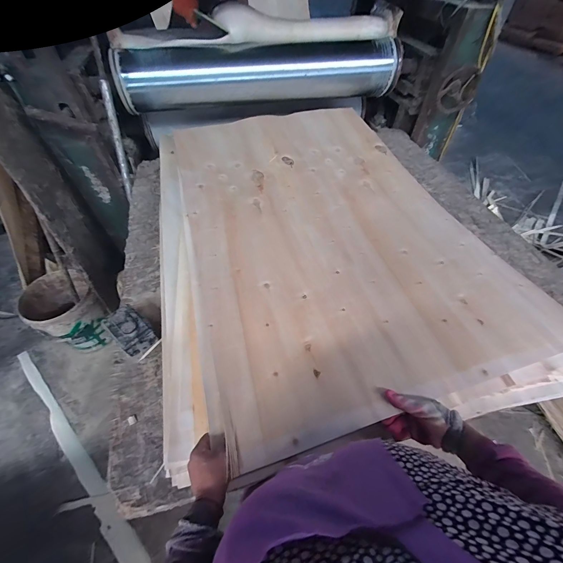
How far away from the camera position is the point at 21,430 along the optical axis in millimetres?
1258

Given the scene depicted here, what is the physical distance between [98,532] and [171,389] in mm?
993

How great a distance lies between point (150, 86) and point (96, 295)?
98.3 centimetres

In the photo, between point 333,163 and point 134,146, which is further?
point 134,146

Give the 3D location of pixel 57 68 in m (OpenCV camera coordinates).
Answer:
(-0.686, -0.652, 0.833)

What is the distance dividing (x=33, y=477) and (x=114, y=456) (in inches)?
42.88

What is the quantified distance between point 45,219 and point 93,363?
36.58 inches

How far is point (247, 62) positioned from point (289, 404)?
132.2cm

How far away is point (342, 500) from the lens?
23.9 centimetres

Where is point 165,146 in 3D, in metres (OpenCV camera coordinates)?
(-0.477, -0.555, 1.114)

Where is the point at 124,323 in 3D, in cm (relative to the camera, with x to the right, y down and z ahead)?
(-36.2, 9.8, 62.7)

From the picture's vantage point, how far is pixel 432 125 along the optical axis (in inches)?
50.00

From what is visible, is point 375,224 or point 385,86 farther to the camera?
point 385,86

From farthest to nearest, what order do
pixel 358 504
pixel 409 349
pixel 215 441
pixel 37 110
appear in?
pixel 37 110 > pixel 409 349 > pixel 215 441 > pixel 358 504

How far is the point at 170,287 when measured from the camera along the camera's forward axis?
0.702m

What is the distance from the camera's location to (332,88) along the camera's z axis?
1.318 m

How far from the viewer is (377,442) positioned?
311mm

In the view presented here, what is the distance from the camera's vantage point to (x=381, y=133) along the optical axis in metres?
1.328

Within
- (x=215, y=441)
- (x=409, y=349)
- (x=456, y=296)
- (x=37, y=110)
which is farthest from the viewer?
(x=37, y=110)

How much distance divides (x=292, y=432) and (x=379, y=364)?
21.9 cm

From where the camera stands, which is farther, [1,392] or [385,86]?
[1,392]

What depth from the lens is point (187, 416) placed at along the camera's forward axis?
1.776 feet

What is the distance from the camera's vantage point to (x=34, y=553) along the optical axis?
3.391ft
